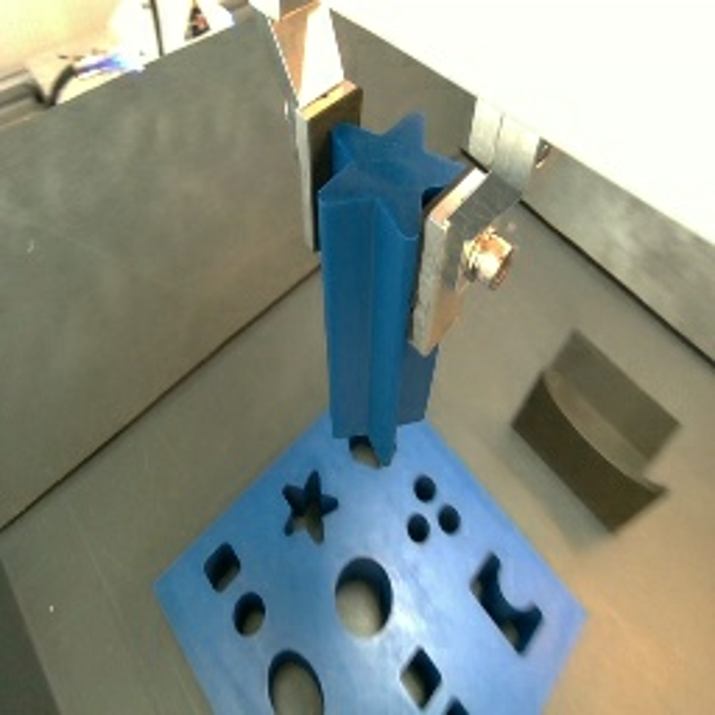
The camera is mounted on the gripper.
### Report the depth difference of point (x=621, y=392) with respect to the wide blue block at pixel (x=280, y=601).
Point (x=621, y=392) sits 12.6 centimeters further back.

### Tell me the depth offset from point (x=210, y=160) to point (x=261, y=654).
I'd say -13.7 centimeters.

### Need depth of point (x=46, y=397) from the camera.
The depth is 37.2 centimeters.

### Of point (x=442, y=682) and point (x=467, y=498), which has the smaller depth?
Point (x=442, y=682) is nearer the lens.

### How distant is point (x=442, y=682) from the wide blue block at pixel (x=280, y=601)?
11.9 centimeters or so.

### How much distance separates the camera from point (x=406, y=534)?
Maybe 33.9 centimeters.

